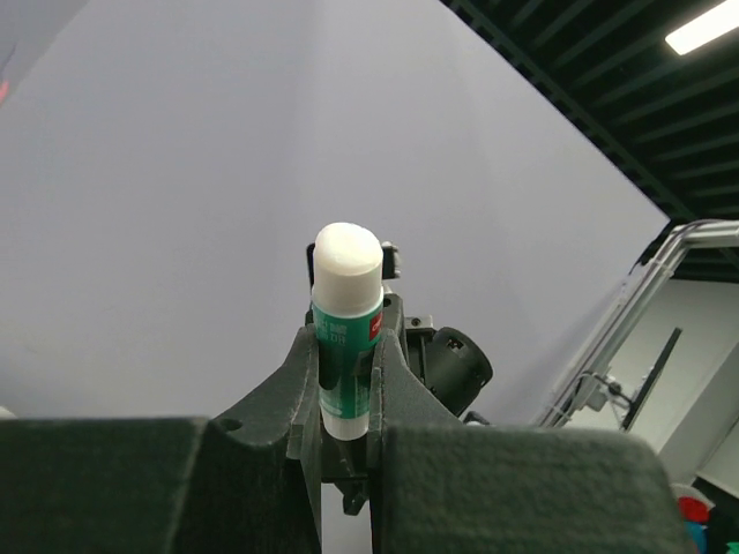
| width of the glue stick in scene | 0.02 m |
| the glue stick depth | 0.11 m |
